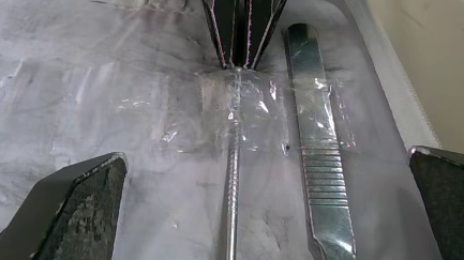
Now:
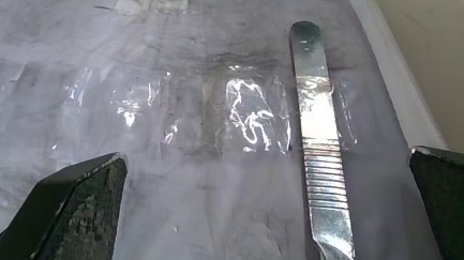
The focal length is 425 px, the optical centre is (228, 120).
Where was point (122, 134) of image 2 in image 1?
[122, 131]
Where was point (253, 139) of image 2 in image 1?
moved
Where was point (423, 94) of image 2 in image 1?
[420, 91]
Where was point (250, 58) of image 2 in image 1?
moved
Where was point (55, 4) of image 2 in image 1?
out of view
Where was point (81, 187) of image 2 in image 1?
on the gripper
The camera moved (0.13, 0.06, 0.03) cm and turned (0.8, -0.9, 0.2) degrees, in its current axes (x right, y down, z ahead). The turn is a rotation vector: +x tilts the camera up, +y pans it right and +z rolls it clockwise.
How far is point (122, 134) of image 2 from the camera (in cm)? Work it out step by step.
In image 1: (122, 131)
Lens distortion: small
With the camera's turn undone = (122, 131) rotated by (-0.8, 0.9, -0.2) degrees = (129, 137)
Shift in x = 129 − 122 = 7 px, too small to triangulate
Depth by eye ≈ 11.2 cm
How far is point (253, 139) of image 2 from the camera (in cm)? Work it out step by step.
In image 1: it moved, so can't triangulate
Depth by eye ≈ 10.9 cm
